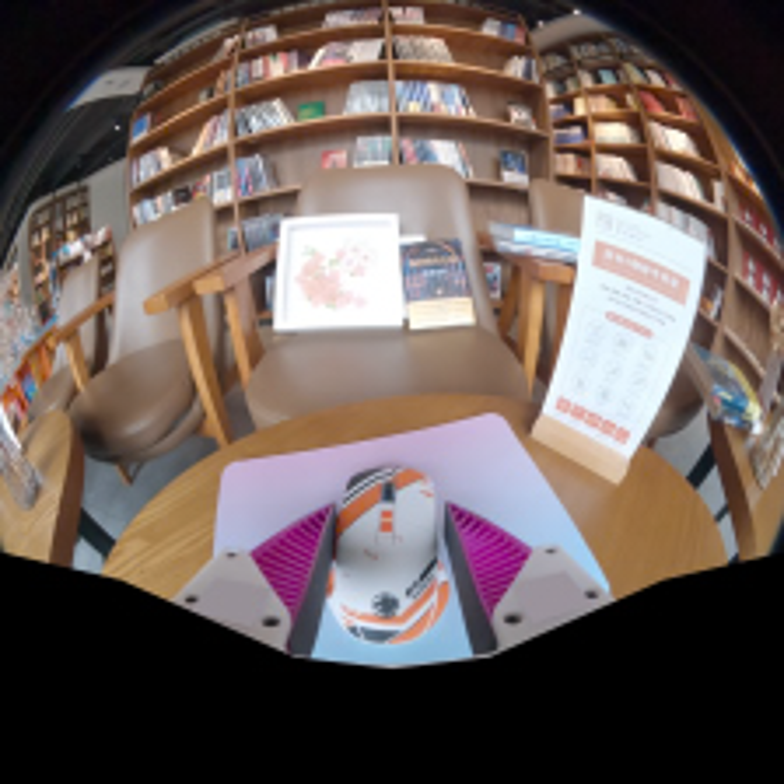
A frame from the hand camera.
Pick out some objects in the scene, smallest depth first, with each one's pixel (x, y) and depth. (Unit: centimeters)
1. white paper sign: [628, 330], 16.8 cm
2. pastel mouse pad: [477, 463], 23.7 cm
3. wooden sign holder: [554, 435], 24.7 cm
4. brown leather chair: [302, 372], 52.3 cm
5. white framed floral picture: [341, 271], 64.7 cm
6. dark blue book: [435, 278], 65.2 cm
7. dark blue book: [512, 162], 125.4 cm

